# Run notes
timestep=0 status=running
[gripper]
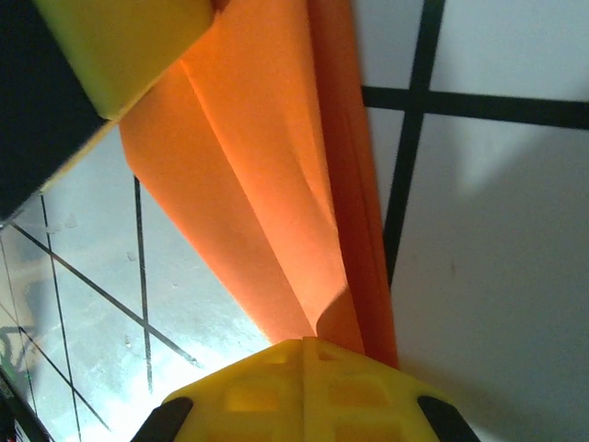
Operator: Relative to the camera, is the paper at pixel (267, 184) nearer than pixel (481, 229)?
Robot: No
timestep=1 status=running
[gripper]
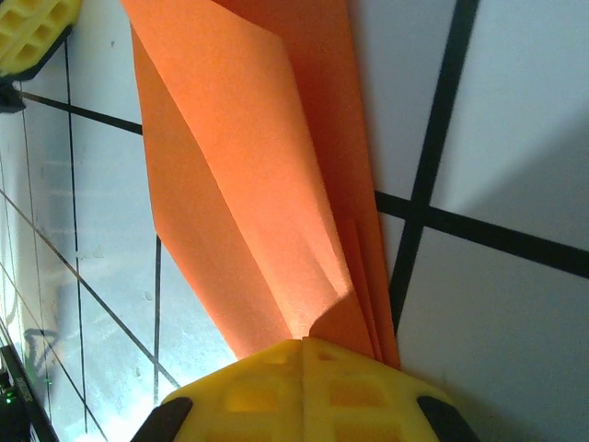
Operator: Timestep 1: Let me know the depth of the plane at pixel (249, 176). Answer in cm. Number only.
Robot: 9.0
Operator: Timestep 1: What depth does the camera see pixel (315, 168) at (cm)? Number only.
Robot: 7.7
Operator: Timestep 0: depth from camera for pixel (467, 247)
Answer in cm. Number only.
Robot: 6.8
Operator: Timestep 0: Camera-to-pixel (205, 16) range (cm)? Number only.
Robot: 8.5
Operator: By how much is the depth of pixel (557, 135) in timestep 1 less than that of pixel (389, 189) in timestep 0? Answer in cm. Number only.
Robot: 2.2
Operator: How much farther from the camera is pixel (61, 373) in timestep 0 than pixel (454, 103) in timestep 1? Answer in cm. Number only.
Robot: 19.3
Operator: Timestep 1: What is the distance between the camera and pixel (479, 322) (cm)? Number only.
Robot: 6.5
